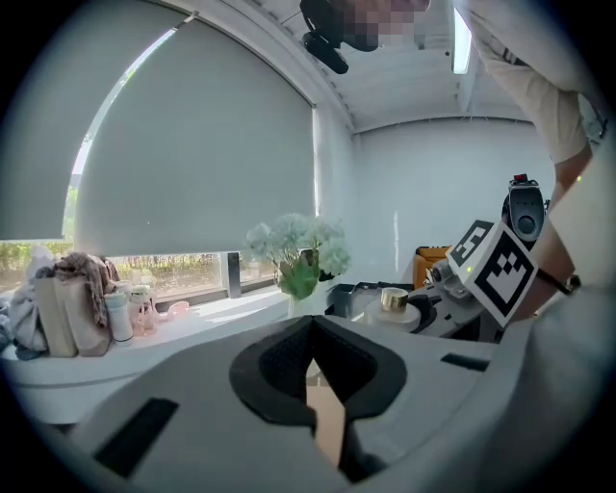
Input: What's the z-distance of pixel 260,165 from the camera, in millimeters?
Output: 972 millimeters.
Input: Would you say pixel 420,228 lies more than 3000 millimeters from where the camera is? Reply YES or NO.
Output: NO
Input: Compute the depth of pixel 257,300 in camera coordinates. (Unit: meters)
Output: 0.833 meters, roughly.
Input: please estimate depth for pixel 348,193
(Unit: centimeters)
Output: About 192.9 centimeters.
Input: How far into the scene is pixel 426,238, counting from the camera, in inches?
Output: Around 74.2 inches.
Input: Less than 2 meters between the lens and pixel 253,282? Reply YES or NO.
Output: YES
